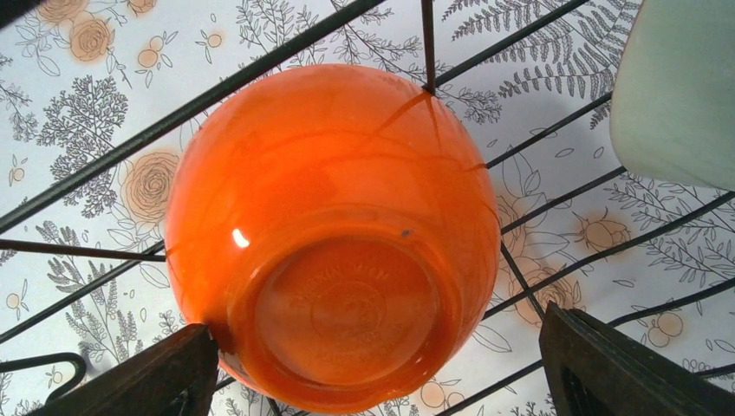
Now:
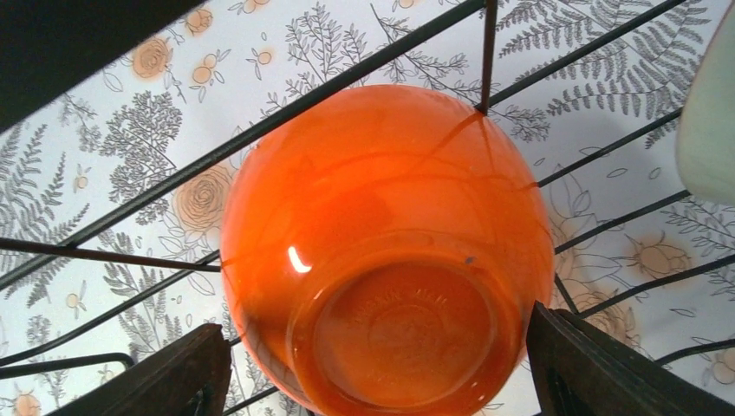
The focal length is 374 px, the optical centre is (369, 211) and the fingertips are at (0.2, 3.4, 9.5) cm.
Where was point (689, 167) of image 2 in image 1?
[623, 144]
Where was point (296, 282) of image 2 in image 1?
[235, 260]
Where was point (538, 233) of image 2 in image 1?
[484, 211]
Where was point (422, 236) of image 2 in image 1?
[364, 210]
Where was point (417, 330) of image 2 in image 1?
[360, 307]
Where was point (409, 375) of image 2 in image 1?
[354, 353]
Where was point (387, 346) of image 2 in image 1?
[331, 324]
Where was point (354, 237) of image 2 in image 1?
[295, 212]
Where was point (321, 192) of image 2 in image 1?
[267, 169]
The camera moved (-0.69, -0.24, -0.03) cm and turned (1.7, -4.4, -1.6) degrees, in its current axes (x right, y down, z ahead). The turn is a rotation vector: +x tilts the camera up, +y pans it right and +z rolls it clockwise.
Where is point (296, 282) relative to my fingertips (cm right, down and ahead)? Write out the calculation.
In image 1: (235, 260)
Lens distortion: small
Without the rotation = (235, 260) rotated by (-1.7, 4.4, 1.6) degrees = (265, 267)
Parallax in x = 265 − 296 = -31 px
Pixels from centre = 265 − 369 = -104 px
Depth = (focal length × move right − pixels from centre × move ahead) / parallax = (374 × (-0.69) − (-104) × (-0.03)) / (-31) = (-258.06 − 3.12) / (-31) = -261.18 / (-31) = 8.4 cm
Right of the camera = (x − centre x) × depth / focal length = (296 − 369) × 8.4 / 374 = -1.6 cm
Down from the camera = (y − centre y) × depth / focal length = (282 − 211) × 8.4 / 374 = 1.6 cm
From the fingertips = (right, down, depth) − fingertips = (-1.6, 1.6, 8.4) − (0.2, 3.4, 9.5) = (-1.8, -1.8, -1.1) cm
Between the fingers? no
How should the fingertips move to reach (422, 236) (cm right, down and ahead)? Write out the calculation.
In image 1: (364, 210)
Lens distortion: small
Without the rotation = (364, 210) rotated by (-1.7, 4.4, 1.6) degrees = (393, 221)
Parallax in x = 393 − 422 = -29 px
Pixels from centre = 393 − 369 = 24 px
Depth = (focal length × move right − pixels from centre × move ahead) / parallax = (374 × (-0.69) − 24 × (-0.03)) / (-29) = (-258.06 − (-0.72)) / (-29) = -257.34 / (-29) = 8.9 cm
Right of the camera = (x − centre x) × depth / focal length = (422 − 369) × 8.9 / 374 = 1.3 cm
Down from the camera = (y − centre y) × depth / focal length = (236 − 211) × 8.9 / 374 = 0.6 cm
From the fingertips = (right, down, depth) − fingertips = (1.3, 0.6, 8.9) − (0.2, 3.4, 9.5) = (1.1, -2.8, -0.6) cm
Between the fingers? no
